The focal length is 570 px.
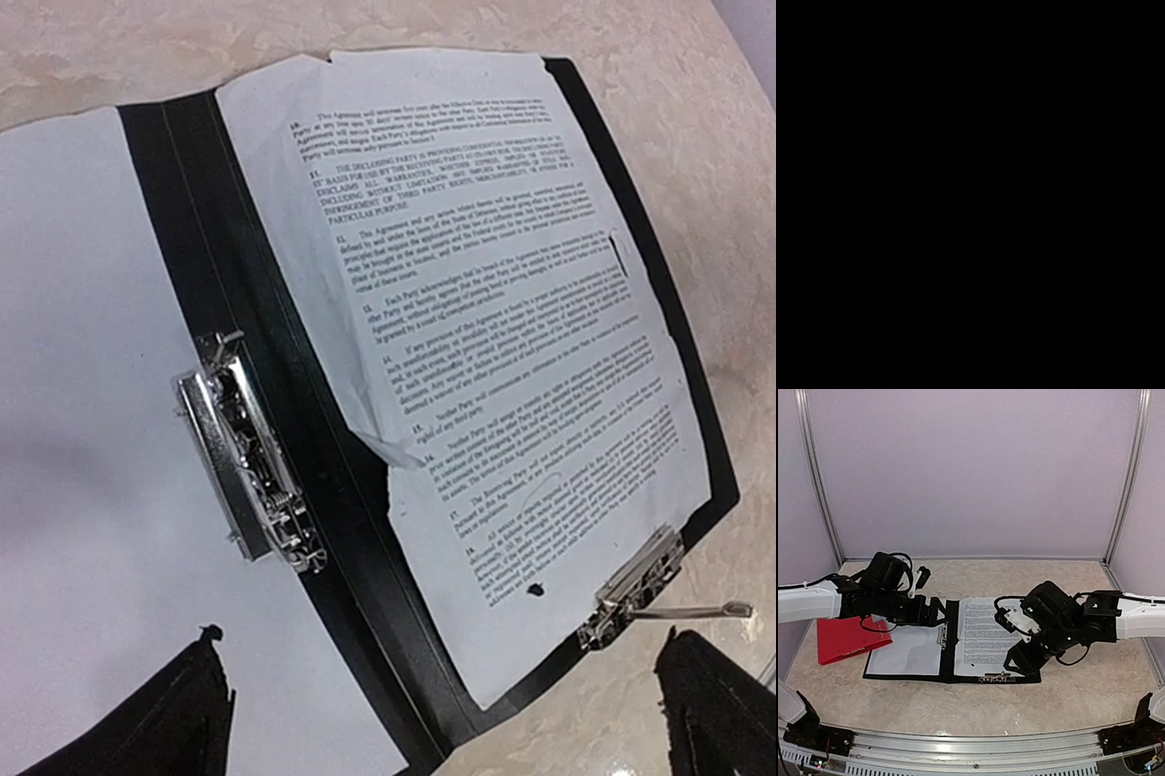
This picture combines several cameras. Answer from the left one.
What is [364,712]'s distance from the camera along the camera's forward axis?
0.206m

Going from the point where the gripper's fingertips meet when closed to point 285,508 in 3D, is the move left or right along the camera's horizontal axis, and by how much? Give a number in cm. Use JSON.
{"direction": "left", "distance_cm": 4.7}

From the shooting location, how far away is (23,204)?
0.184 metres

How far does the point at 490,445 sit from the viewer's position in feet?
0.800

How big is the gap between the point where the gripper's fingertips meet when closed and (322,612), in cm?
12.3

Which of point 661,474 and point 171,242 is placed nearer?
point 171,242

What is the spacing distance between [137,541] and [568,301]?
22.4 cm

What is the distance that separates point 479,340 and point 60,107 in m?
0.214

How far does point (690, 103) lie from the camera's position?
1.287 feet

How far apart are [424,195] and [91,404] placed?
0.544ft

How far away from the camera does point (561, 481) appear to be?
0.848ft

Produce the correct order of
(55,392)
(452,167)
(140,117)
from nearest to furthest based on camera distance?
(55,392) < (140,117) < (452,167)

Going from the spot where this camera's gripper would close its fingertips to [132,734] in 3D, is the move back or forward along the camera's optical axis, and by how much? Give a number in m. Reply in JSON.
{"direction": "back", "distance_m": 0.029}

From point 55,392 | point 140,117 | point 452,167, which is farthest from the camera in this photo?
point 452,167

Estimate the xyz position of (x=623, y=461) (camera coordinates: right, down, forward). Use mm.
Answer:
(122, 38, 278)

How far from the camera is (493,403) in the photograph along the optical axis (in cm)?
24.7

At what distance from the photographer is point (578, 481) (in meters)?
0.263

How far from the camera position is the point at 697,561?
30.5cm

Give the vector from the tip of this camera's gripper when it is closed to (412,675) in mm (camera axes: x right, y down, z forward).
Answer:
(-1, 68, 123)

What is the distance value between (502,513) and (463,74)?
0.226 meters

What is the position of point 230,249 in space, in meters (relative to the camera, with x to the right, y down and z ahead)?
(-0.063, -0.054, 0.216)

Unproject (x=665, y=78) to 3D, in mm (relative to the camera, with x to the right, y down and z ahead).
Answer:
(223, -257, 383)

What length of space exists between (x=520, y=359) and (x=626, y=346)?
77 mm

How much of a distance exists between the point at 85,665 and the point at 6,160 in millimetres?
194

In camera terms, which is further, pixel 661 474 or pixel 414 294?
pixel 661 474

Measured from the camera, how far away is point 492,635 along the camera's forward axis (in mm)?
230

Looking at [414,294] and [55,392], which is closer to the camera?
[55,392]
